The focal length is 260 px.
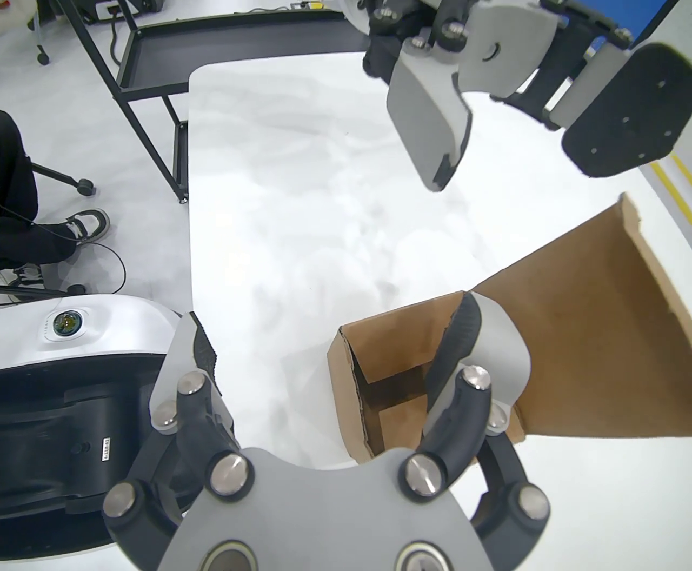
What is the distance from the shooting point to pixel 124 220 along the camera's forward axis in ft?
2.92

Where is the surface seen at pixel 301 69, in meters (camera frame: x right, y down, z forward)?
(-0.045, -0.307, 0.347)

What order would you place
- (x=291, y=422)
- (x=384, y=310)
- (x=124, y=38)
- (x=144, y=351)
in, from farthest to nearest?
1. (x=124, y=38)
2. (x=144, y=351)
3. (x=384, y=310)
4. (x=291, y=422)

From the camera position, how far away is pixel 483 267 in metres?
0.26

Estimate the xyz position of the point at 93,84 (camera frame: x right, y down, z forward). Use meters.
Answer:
(-1.145, -0.997, 1.142)

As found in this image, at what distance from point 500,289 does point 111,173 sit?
131.7 centimetres

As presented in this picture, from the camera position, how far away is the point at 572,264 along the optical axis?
0.10 metres

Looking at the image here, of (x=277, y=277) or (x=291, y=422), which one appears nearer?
(x=291, y=422)

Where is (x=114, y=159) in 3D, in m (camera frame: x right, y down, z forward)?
(-0.854, -0.513, 0.983)

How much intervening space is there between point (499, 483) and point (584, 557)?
0.25 m

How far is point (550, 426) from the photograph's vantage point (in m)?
0.11

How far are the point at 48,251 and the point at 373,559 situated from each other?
106.7cm

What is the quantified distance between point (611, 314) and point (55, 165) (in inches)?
61.03

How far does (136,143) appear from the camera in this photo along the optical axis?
1.02 m

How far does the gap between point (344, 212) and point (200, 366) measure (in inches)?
8.35

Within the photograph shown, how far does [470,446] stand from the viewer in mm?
63

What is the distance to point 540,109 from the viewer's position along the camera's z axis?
122 millimetres

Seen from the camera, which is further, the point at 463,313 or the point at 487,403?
the point at 463,313

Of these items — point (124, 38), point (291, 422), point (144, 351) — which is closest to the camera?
point (291, 422)

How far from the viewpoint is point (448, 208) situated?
0.913 feet

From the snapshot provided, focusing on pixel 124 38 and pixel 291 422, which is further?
pixel 124 38

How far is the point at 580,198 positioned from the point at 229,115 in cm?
44.2

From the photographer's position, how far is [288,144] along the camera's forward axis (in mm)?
295
